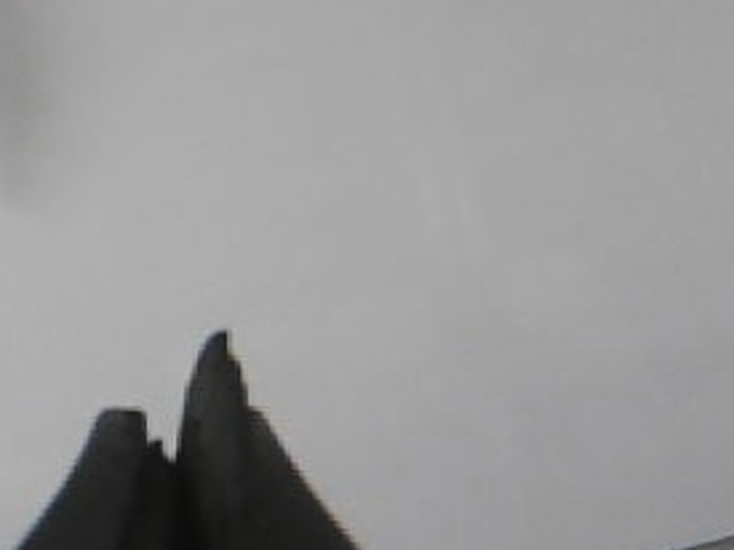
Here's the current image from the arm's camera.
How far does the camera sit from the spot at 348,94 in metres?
0.40m
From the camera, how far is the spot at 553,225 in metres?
0.44m
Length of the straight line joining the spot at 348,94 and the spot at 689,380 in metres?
0.17m
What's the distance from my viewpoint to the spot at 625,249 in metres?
0.45m
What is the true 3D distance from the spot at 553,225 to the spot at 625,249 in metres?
0.03m
